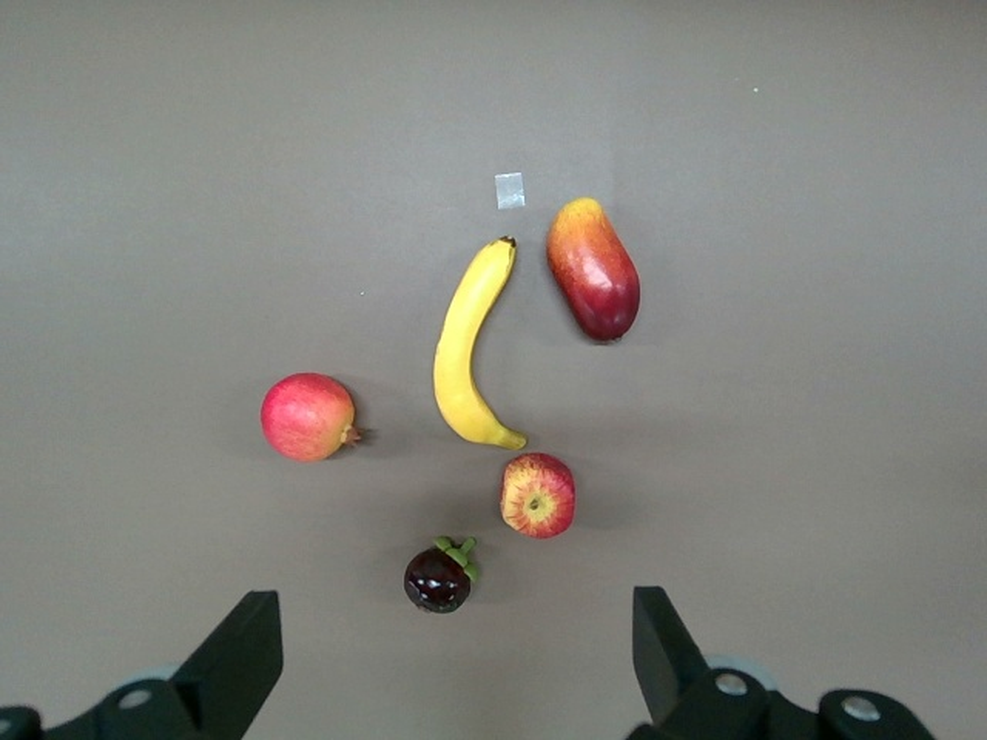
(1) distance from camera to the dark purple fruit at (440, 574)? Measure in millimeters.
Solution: Approx. 531mm
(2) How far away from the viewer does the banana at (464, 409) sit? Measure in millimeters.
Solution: Approx. 527mm
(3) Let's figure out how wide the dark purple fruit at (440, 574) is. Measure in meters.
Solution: Approx. 0.066m
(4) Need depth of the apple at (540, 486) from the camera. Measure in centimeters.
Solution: Approx. 50.2cm
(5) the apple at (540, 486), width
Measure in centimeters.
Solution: Approx. 6.1cm
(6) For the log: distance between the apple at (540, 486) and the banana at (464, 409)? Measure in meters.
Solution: Approx. 0.094m
